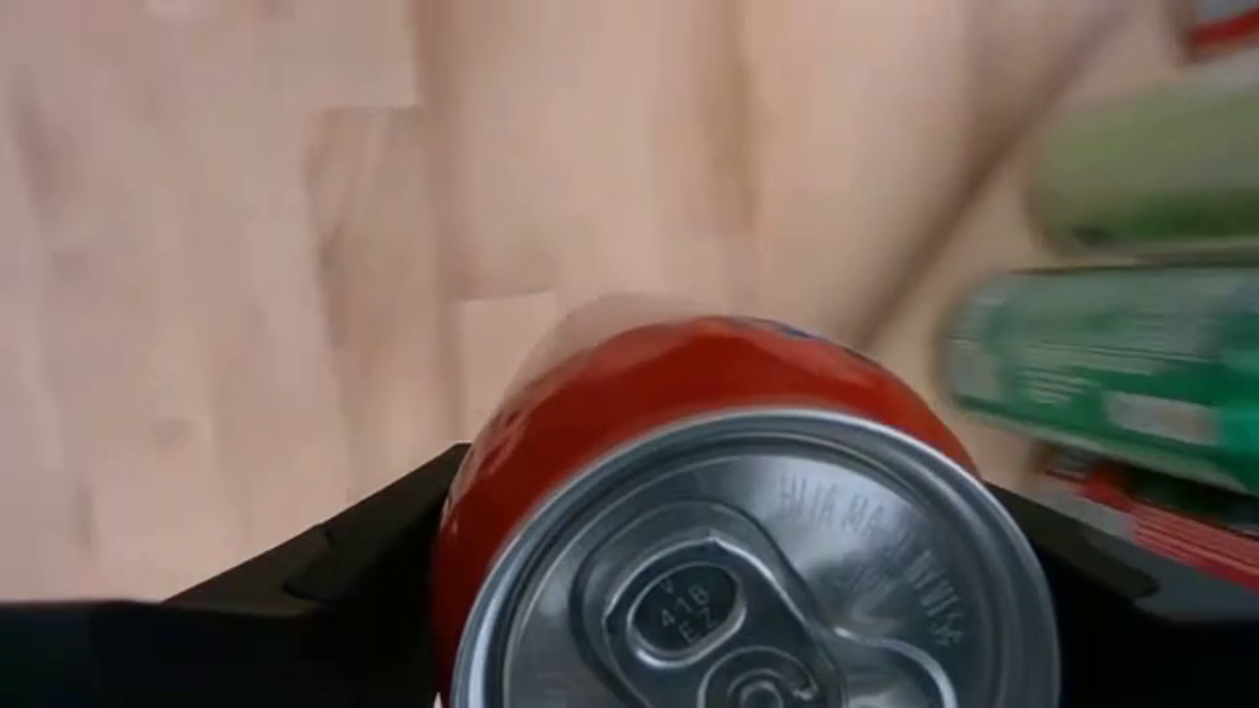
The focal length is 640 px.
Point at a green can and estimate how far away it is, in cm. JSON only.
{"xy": [1104, 354], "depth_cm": 18.6}
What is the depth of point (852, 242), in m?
0.296
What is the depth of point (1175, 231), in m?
0.214
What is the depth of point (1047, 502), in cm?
26.2
